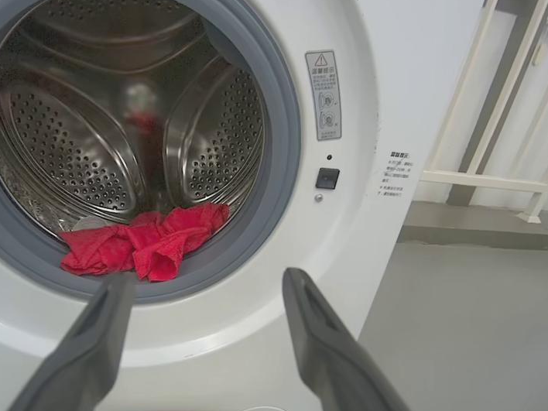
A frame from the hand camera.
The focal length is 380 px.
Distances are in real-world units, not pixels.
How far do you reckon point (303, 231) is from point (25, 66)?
20.6 inches

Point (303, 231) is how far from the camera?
16.5 inches

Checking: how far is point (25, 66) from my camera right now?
22.2 inches

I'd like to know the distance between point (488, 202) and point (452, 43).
61.2 inches

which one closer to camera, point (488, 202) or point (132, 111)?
Point (132, 111)

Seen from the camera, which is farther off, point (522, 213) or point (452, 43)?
Point (522, 213)

